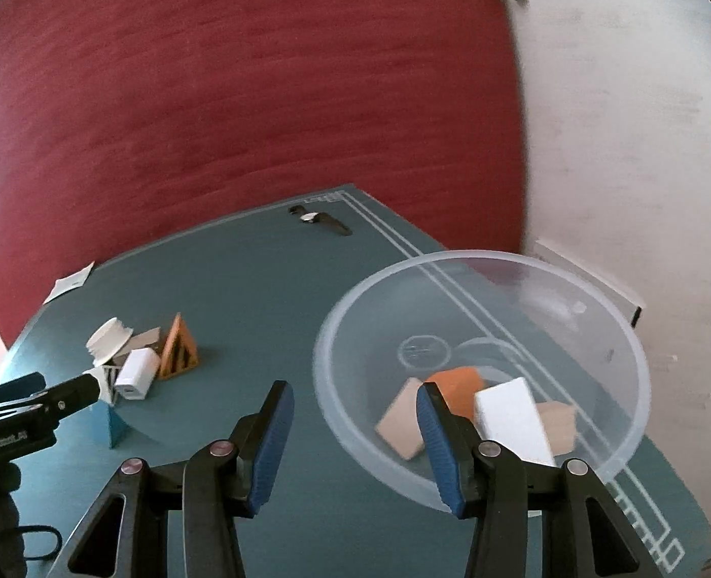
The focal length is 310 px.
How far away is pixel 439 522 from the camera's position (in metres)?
0.120

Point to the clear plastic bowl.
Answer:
(620, 328)

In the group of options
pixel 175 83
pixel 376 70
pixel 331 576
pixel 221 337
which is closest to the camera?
pixel 331 576

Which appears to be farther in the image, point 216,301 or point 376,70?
point 376,70

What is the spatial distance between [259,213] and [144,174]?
28.0 centimetres

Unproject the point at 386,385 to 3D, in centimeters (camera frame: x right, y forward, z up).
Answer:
(2.1, 19.9, -6.4)

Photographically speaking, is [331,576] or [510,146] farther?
[510,146]

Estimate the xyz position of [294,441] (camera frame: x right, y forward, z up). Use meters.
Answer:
(-0.037, 0.172, -0.092)

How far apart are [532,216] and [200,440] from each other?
3.130 feet

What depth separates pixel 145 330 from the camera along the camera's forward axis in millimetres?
297

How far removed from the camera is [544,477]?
0.208ft

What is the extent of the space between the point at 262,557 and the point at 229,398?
12.0 cm

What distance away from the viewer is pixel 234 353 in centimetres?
24.9

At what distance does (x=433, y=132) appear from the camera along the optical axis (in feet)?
2.137

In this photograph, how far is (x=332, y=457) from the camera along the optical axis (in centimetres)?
16.0

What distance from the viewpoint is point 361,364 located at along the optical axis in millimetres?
211

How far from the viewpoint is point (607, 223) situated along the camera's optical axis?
0.547 metres

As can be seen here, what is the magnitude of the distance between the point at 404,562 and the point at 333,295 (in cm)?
24.0
